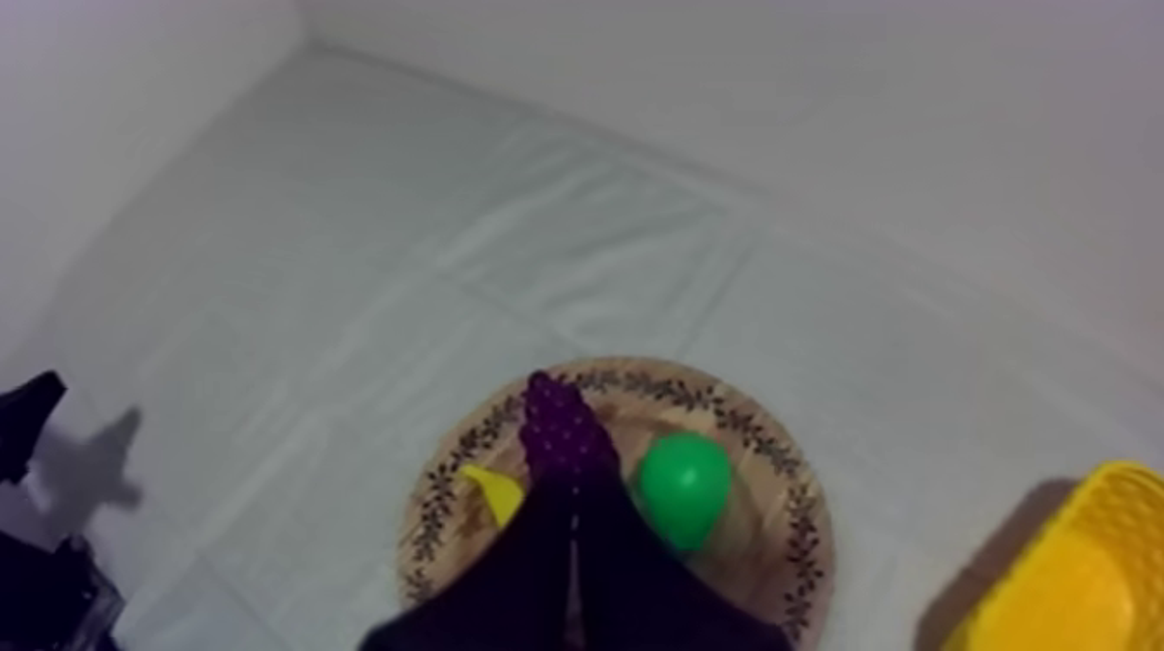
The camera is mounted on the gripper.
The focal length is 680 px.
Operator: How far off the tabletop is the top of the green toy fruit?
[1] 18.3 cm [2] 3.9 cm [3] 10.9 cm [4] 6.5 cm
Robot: [4]
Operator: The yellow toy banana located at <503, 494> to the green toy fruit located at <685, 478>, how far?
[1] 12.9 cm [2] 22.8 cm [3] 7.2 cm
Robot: [1]
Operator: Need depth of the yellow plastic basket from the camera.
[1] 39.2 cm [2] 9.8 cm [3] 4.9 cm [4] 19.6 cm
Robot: [1]
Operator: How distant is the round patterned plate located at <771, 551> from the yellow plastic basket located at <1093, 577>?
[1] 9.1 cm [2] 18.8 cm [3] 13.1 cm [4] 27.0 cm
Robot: [4]
